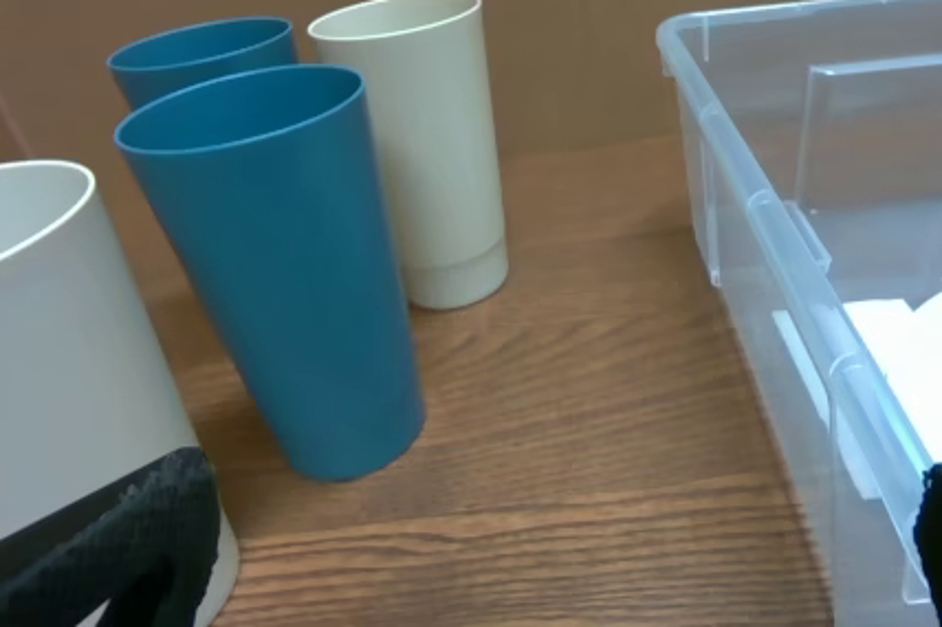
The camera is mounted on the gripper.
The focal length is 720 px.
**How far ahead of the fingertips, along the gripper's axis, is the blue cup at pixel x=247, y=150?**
approx. 14.8 centimetres

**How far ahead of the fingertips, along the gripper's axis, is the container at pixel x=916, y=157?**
approx. 36.8 centimetres

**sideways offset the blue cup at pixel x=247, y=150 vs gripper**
left 10.5 centimetres

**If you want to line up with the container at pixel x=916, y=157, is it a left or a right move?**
right

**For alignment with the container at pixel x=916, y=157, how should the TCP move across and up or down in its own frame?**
right 22.2 centimetres; down 8.7 centimetres

